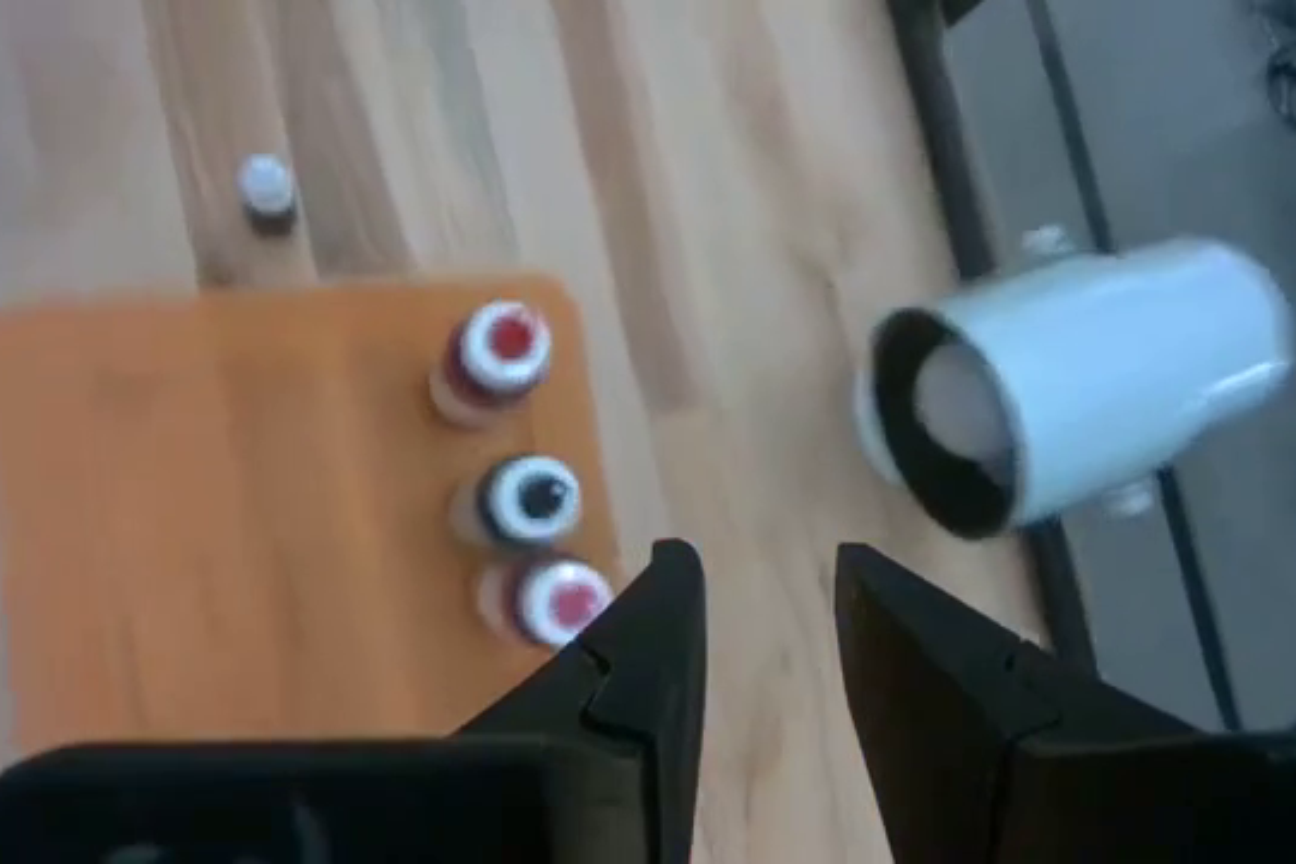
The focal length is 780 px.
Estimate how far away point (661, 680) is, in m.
0.067
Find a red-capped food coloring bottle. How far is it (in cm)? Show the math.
Position in the image: (493, 368)
Opposite edges: (457, 330), (525, 397)
Size in pixels = √((525 - 457)² + (397 - 330)²) = 95 px
Real size ≈ 3.2 cm
Depth = focal length · real size / size in pixels = 780 · 3.2 / 95 = 26.3 cm
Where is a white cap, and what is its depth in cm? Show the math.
Position in the image: (562, 591)
Opposite edges: (525, 630), (588, 567)
Size in pixels = √((588 - 525)² + (630 - 567)²) = 89 px
Real size ≈ 2.9 cm
Depth = focal length · real size / size in pixels = 780 · 2.9 / 89 = 25.4 cm
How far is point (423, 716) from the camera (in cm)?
32.2
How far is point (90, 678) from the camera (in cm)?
27.7
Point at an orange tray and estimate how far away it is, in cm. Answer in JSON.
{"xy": [226, 457], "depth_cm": 30.6}
